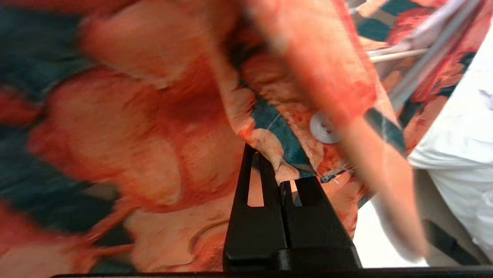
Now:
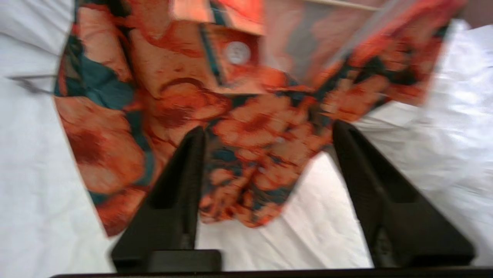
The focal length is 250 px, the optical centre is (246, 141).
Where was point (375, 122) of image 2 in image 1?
[445, 158]
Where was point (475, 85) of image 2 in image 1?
out of view
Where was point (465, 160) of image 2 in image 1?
out of view
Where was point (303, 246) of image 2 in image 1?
out of view
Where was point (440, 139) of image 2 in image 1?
out of view
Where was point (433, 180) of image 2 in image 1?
out of view
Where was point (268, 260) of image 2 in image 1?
out of view
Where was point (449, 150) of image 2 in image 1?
out of view
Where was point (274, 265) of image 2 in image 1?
out of view
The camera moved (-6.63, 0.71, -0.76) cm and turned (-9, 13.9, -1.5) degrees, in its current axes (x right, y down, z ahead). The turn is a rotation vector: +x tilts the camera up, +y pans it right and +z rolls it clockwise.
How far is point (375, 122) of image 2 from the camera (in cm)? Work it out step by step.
Same point in image 1: (445, 158)
Lens distortion: small
Without the rotation = (445, 158) rotated by (9, -13.9, 1.5) degrees = (361, 123)
Shift in x = 361 - 375 = -14 px
Pixels from centre = 361 - 246 = 115 px
Depth = (focal length * move right - pixels from centre * move ahead) / shift = (250 * (-6.63) - 115 * (-0.76)) / (-14) = (-1657.5 - (-87.4)) / (-14) = -1570.1 / (-14) = 112.1 cm
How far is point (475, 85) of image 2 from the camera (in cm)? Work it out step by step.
Same point in image 1: out of view, so can't triangulate
Estimated depth ~ 113.9 cm
